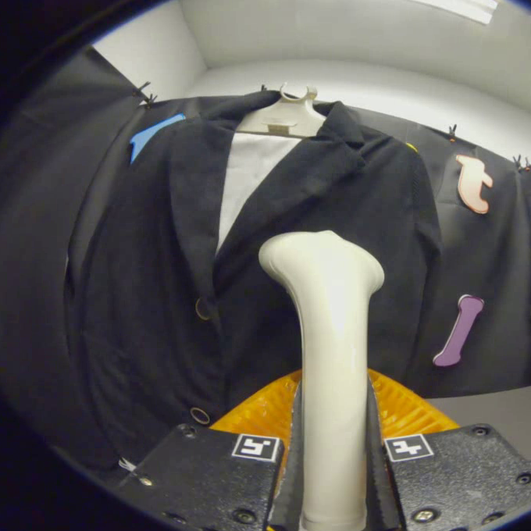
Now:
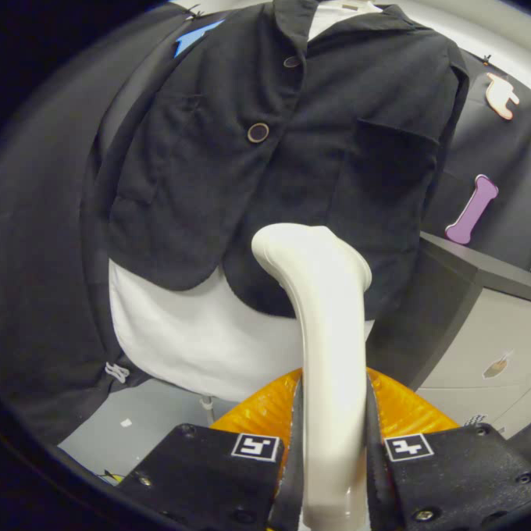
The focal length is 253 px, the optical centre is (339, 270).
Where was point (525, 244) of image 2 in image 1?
[517, 344]
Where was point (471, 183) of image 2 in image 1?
[454, 308]
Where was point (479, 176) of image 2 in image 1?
[462, 298]
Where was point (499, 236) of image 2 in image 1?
[489, 348]
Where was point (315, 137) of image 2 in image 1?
hidden
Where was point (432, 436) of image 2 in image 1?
on the gripper
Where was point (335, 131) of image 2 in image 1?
hidden
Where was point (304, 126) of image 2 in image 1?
hidden
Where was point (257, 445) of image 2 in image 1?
on the gripper
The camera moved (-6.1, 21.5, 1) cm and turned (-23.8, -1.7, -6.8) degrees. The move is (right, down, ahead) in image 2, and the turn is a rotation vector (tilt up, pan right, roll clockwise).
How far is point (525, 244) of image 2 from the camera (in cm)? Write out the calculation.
Match in image 1: (517, 344)
Lens distortion: too large to triangulate
Estimated depth ≈ 85.5 cm
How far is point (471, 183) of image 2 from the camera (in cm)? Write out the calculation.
Match in image 1: (454, 308)
Lens distortion: too large to triangulate
Estimated depth ≈ 76.9 cm
